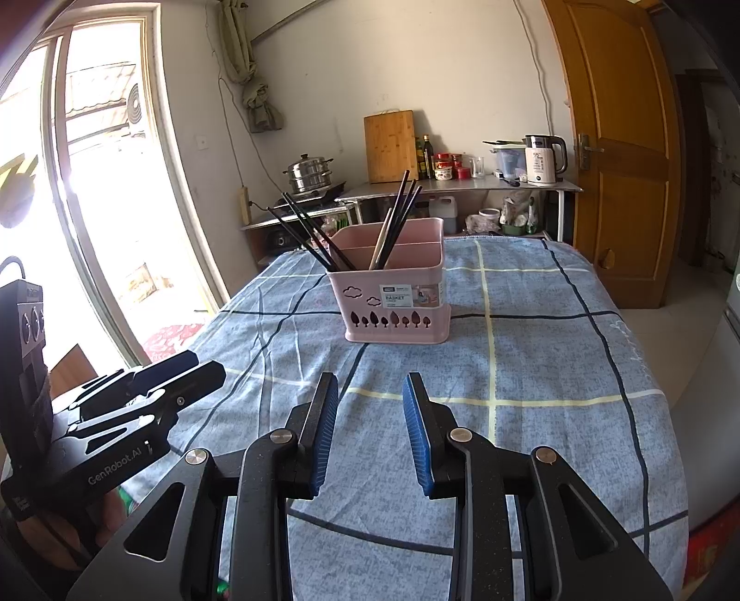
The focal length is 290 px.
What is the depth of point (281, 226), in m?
1.667
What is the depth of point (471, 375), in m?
0.304
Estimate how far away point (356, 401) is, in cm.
31.0
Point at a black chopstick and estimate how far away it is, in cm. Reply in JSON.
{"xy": [329, 268], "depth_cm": 36.6}
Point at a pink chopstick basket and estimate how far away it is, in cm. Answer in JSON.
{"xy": [397, 303], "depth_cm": 35.7}
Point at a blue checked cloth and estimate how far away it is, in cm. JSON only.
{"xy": [540, 362], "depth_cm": 28.9}
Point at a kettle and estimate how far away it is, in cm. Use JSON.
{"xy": [540, 155], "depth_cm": 94.0}
